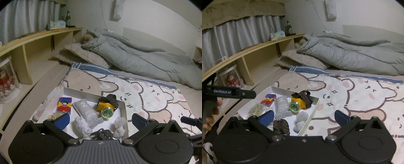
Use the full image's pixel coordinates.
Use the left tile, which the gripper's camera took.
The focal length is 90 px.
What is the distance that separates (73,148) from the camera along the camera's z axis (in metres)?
0.05

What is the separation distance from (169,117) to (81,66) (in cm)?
70.8

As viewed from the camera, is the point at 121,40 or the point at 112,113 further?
the point at 121,40

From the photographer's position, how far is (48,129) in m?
0.07

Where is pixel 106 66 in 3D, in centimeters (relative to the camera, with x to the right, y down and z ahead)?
(1.8, -20.8, 78.6)

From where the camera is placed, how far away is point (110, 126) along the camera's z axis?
0.38m

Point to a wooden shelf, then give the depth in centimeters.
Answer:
(38,41), 61.1 centimeters

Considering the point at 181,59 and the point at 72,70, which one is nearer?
the point at 72,70

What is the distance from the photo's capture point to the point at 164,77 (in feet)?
2.74

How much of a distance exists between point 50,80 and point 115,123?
47.9cm

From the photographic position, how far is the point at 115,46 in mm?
820

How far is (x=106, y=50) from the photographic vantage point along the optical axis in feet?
2.39

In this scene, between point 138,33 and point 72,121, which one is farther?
point 138,33

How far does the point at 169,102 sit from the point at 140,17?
3.752 ft

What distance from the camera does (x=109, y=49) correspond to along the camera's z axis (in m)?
0.74

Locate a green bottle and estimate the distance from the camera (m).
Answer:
[68, 19], 0.877 m

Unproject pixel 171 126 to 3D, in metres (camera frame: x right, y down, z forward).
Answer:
(0.069, 0.036, 0.074)

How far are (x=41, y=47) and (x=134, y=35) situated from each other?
3.751 ft

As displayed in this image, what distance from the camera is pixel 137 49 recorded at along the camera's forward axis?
996 mm

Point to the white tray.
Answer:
[124,111]
